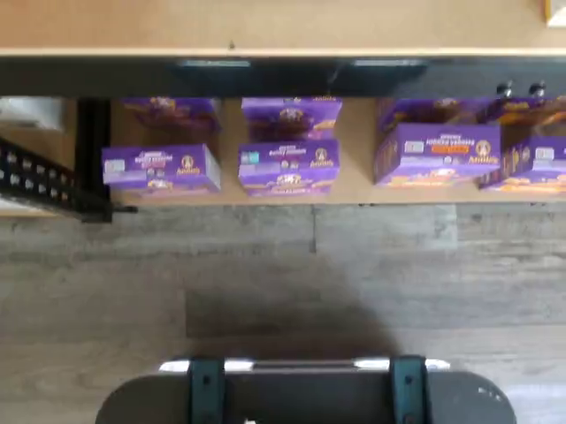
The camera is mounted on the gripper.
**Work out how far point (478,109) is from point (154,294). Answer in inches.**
Best guess: 25.7 inches.

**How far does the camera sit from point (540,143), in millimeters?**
The depth is 740 millimeters.

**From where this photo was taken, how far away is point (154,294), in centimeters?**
About 99.4 centimeters.

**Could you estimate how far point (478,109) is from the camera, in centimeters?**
85.9 centimeters, roughly.

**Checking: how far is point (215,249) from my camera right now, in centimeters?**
I'd estimate 100.2 centimeters.

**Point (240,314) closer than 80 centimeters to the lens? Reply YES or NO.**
NO

